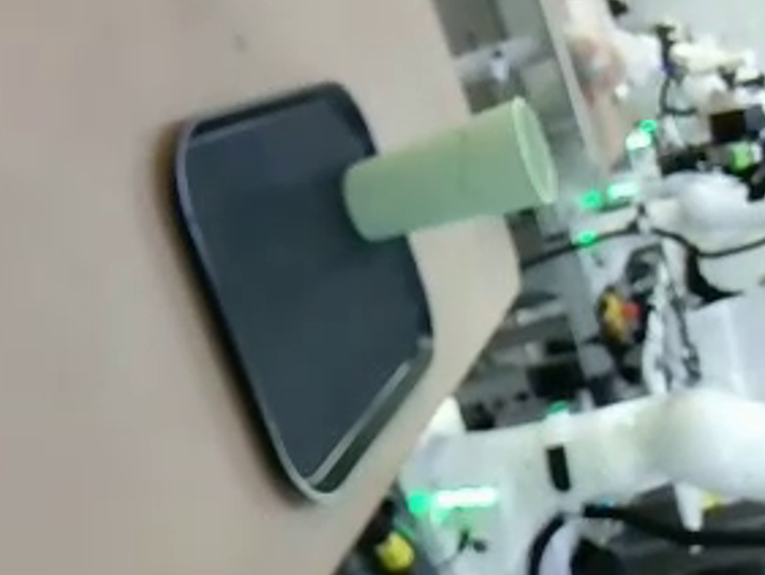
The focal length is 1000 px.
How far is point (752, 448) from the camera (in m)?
1.027
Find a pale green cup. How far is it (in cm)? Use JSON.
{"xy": [488, 167], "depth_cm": 76.3}
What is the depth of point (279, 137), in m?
0.731
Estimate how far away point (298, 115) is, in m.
0.767
